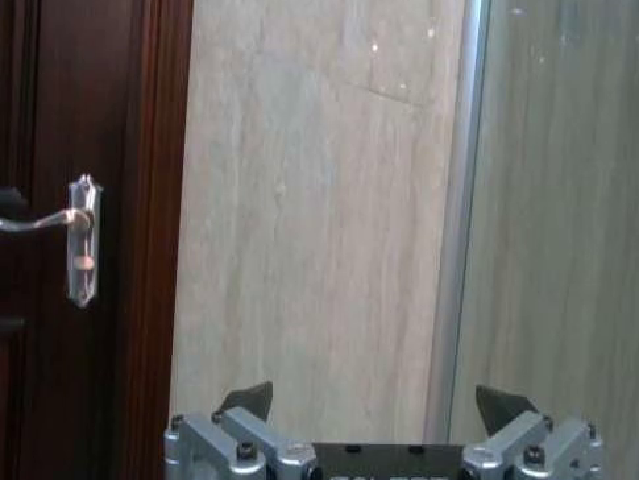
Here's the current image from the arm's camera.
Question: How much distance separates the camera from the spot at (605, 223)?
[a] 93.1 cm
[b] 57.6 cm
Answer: b

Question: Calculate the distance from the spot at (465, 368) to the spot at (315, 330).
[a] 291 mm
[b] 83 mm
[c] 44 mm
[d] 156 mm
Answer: a

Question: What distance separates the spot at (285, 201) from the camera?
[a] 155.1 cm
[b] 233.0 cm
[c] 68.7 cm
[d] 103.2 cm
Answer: c

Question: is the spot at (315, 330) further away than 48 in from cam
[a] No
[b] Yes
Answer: a

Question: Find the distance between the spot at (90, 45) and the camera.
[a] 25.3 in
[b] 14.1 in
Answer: a

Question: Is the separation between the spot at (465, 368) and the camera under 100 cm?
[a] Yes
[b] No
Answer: a

